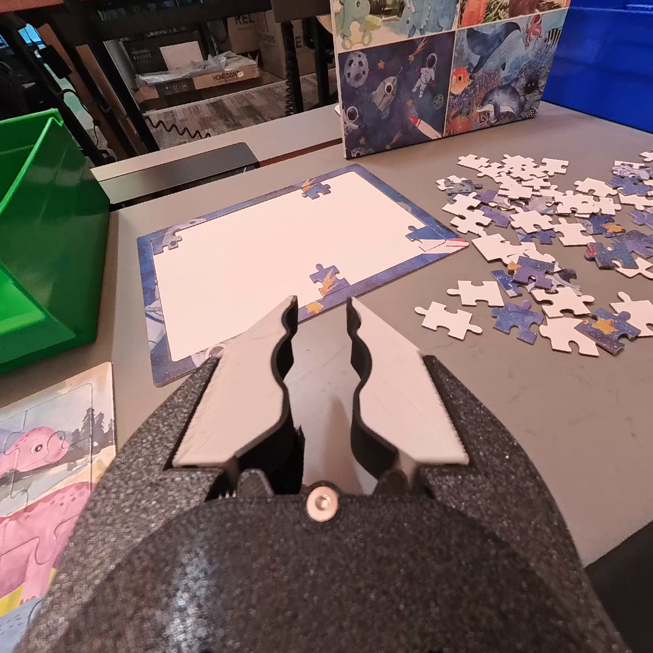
[request] What's the camera depth reading for pixel (x=425, y=214)?
[reply] 298 mm
[request] What's the depth to pixel (x=221, y=170)?
[reply] 413 mm
[request] Pixel (x=161, y=257) and pixel (x=233, y=91): which of them is farther from the lens?
[reply] pixel (x=233, y=91)
[request] Ranking pixel (x=432, y=338) and pixel (x=376, y=25) by distance from the camera, which comes out farther?
[reply] pixel (x=376, y=25)
[request] please estimate depth for pixel (x=180, y=316)
[reply] 245 mm
[request] If you stretched a string from pixel (x=180, y=316) straight to pixel (x=221, y=170), how long would it be?
[reply] 283 mm
